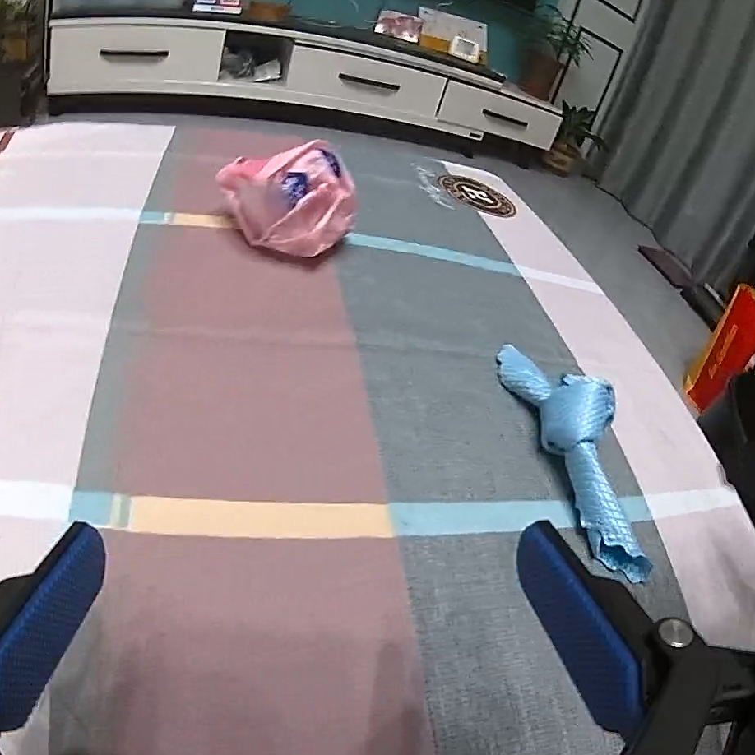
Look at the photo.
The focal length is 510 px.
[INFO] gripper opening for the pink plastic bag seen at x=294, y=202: 75 millimeters
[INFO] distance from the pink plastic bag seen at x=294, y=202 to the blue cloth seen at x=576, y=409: 187 millimeters
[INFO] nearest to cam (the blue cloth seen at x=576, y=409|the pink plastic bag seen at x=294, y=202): The blue cloth
